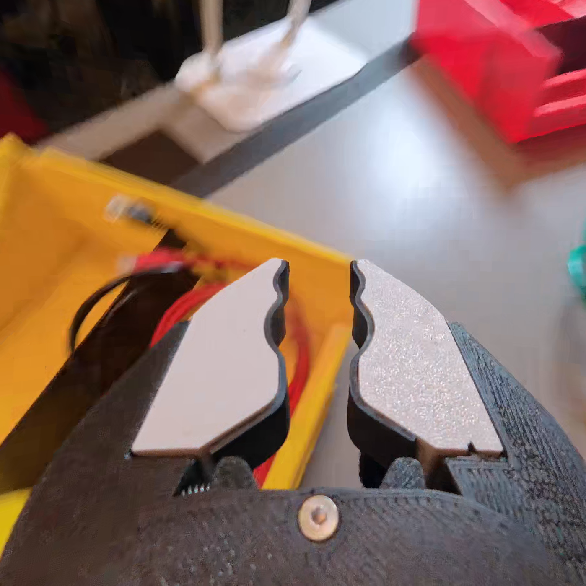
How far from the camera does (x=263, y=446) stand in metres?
0.07

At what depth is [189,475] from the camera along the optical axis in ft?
0.20

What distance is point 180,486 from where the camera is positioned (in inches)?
2.36

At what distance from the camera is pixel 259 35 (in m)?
0.51

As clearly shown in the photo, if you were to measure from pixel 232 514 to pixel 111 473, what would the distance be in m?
0.03

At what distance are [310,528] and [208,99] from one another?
500 mm

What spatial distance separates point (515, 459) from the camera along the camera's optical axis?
2.31 inches

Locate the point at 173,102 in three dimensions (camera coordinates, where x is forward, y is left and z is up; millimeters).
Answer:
(452, 152, 249)

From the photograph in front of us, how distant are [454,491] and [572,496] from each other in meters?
0.02

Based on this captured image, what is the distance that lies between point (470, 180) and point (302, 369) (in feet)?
0.94

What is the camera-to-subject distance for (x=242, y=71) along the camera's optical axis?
0.46 metres

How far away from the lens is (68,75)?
66.42 inches

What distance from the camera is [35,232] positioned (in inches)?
12.24

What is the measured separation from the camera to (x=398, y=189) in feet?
1.20

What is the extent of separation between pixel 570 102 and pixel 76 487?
1.630 ft

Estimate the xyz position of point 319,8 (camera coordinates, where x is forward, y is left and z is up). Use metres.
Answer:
(1.928, -0.165, 1.657)

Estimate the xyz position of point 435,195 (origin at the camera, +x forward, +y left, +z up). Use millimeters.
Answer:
(358, -159, 107)

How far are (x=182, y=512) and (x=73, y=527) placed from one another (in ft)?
0.06
